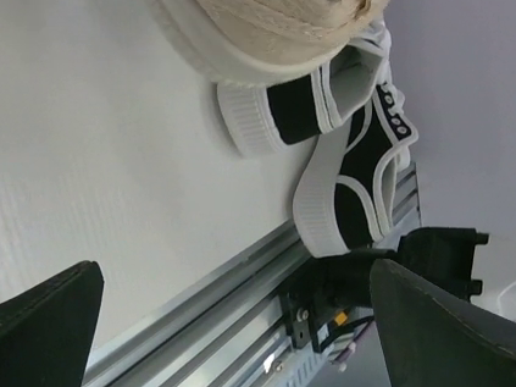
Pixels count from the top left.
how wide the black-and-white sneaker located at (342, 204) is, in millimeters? 82 mm
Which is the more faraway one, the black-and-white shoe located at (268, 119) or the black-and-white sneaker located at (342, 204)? The black-and-white sneaker
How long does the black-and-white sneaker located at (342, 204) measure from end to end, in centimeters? 17.4 cm
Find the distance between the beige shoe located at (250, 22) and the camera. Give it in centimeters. 15.6 cm
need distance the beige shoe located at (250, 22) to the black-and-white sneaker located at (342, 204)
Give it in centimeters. 28.4 cm
